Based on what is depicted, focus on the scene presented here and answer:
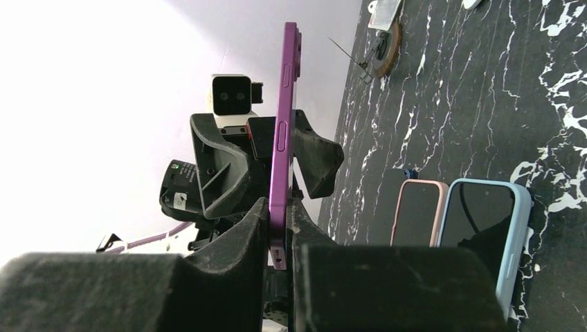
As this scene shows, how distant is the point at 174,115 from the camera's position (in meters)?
0.779

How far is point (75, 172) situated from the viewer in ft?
2.465

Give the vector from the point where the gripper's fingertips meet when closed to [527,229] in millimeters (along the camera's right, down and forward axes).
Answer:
(169, 24, 56)

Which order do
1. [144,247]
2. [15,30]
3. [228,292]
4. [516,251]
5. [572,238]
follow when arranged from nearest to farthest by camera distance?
[228,292], [572,238], [516,251], [144,247], [15,30]

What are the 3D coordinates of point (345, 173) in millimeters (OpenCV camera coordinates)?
(109, 9, 634)

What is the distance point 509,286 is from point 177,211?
32.5cm

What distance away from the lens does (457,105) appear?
30.9 cm

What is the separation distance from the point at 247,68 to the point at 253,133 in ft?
1.812

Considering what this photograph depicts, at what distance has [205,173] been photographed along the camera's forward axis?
26.4cm

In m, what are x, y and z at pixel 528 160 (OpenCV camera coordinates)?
(0.170, -0.006, 0.215)

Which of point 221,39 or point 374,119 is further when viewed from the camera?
point 221,39

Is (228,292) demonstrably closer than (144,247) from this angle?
Yes

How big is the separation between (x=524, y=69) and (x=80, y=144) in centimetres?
88.5

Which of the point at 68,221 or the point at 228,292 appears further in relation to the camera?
the point at 68,221

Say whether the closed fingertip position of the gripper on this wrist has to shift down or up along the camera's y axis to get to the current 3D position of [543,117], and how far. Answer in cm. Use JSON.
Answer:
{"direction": "up", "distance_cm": 5.4}

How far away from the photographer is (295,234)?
95mm

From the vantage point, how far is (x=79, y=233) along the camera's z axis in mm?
762

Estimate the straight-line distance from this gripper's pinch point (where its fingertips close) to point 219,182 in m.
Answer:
0.112

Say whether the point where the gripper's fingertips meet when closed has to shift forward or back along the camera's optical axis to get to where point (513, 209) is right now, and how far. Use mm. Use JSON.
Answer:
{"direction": "forward", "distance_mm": 56}

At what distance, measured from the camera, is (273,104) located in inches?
32.03

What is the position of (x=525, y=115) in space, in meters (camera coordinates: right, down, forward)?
(0.175, -0.040, 0.225)

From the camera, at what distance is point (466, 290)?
3.1 cm

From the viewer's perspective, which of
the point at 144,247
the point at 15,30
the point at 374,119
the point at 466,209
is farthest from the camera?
the point at 15,30

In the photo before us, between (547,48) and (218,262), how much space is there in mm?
274

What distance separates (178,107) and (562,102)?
2.503ft

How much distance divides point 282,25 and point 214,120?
24.39 inches

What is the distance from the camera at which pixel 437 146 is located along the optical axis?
1.080 ft
